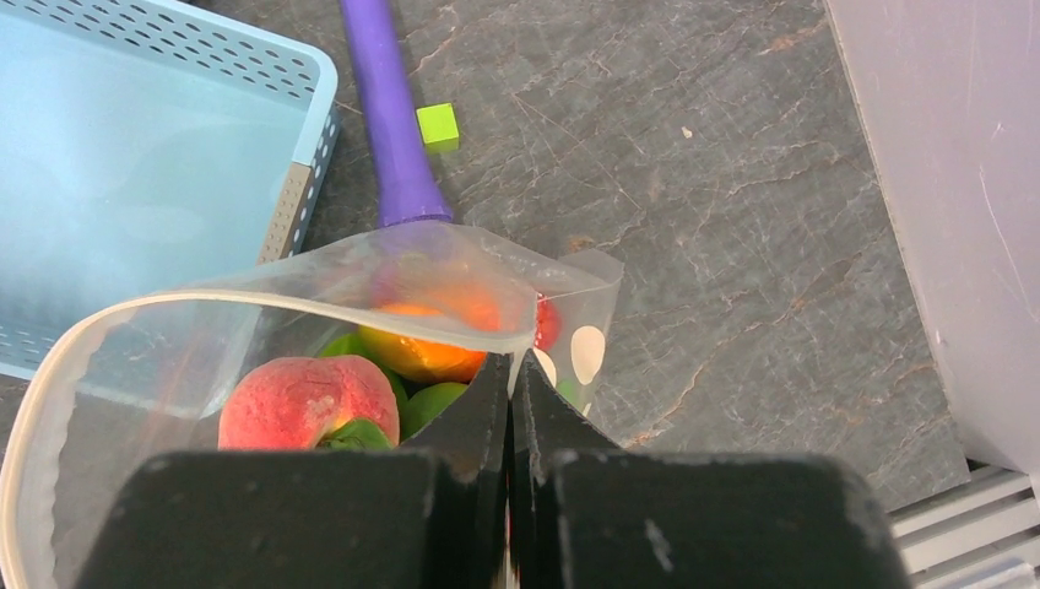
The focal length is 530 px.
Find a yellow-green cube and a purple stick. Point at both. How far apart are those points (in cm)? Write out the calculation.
Yellow-green cube: at (438, 128), depth ≈ 35.5 cm
Purple stick: at (410, 190), depth ≈ 33.3 cm
Difference across the image ≈ 4.9 cm
Depth difference = 35.5 − 33.3 = 2.2 cm
Distance = √(difference across the image² + depth difference²) = √(4.9² + 2.2²) = 5.4 cm
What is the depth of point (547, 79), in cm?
39.5
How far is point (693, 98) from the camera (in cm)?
40.9
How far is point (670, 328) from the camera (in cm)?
39.4
